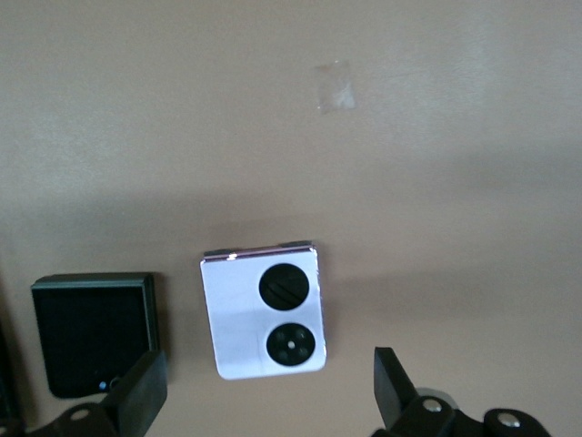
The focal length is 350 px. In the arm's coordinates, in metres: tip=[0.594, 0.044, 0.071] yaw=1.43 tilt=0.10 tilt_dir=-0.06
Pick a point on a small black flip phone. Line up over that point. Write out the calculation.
Small black flip phone: at (92, 333)
Going straight down, the gripper lands at: (277, 299)
Gap right in the picture: about -0.122 m
Gap up in the picture: about -0.020 m
Picture right, in the arm's axes = (cos(yaw), sin(yaw)) = (cos(1.43), sin(1.43)) = (0.140, 0.990)
Picture up, in the arm's axes = (-sin(yaw), cos(yaw)) = (-0.990, 0.140)
Move = gap right * picture right + gap up * picture up = -0.122 * (0.140, 0.990) + (-0.020) * (-0.990, 0.140) = (0.003, -0.124) m
New position = tip + move = (0.594, 0.044) + (0.003, -0.124) = (0.597, -0.080) m
Distance to move = sqrt(0.003^2 + (-0.124)^2) = 0.124 m
Lined up already (within 0.02 m)? 0.124 >= 0.02, so no
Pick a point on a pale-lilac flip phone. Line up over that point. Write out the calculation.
Pale-lilac flip phone: at (264, 310)
Going straight down, the gripper lands at: (277, 299)
Gap right in the picture: about -0.009 m
Gap up in the picture: about -0.007 m
Picture right, in the arm's axes = (cos(yaw), sin(yaw)) = (cos(1.43), sin(1.43)) = (0.140, 0.990)
Picture up, in the arm's axes = (-sin(yaw), cos(yaw)) = (-0.990, 0.140)
Move = gap right * picture right + gap up * picture up = -0.009 * (0.140, 0.990) + (-0.007) * (-0.990, 0.140) = (0.006, -0.010) m
New position = tip + move = (0.594, 0.044) + (0.006, -0.010) = (0.600, 0.034) m
Distance to move = sqrt(0.006^2 + (-0.010)^2) = 0.012 m
Lined up already (within 0.02 m)? 0.012 < 0.02, so yes
